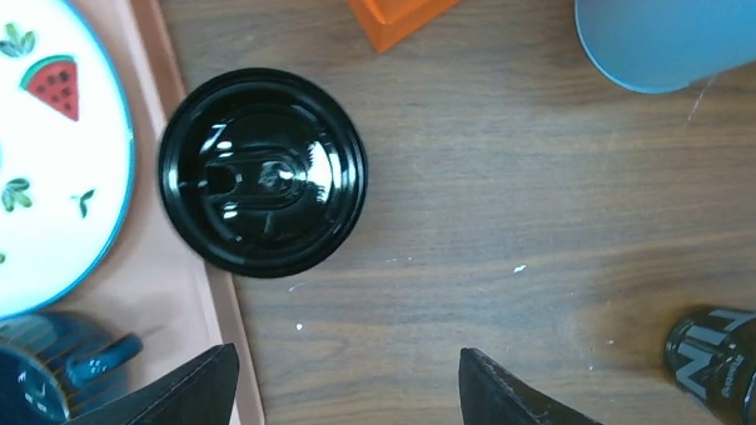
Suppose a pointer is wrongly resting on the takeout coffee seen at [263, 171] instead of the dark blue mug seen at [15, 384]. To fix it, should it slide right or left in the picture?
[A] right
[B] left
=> [B]
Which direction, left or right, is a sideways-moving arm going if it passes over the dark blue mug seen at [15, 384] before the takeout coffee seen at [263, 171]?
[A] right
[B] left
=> [A]
